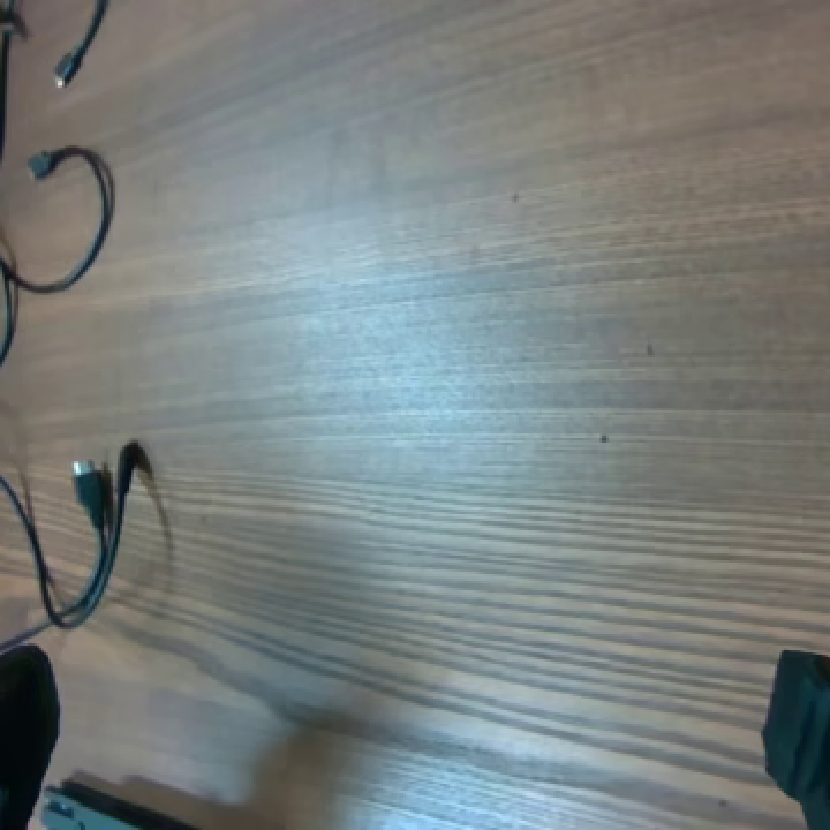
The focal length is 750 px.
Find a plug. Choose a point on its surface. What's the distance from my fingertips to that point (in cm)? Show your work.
Where the fingertips would meet: pixel (424, 688), depth ≈ 9.5 cm
Plug: pixel (93, 483), depth ≈ 55.3 cm
Forward = object depth - fingertip depth = 55.3 - 9.5 = 45.8 cm
Right of the fingertips ≈ -24.6 cm
Down from the fingertips ≈ 1.6 cm
Distance = √(forward² + right² + down²) = √(45.8² + (-24.6)² + 1.6²) = 52.0 cm
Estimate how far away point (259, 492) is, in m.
0.481
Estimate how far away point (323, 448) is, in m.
0.457
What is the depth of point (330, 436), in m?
0.455
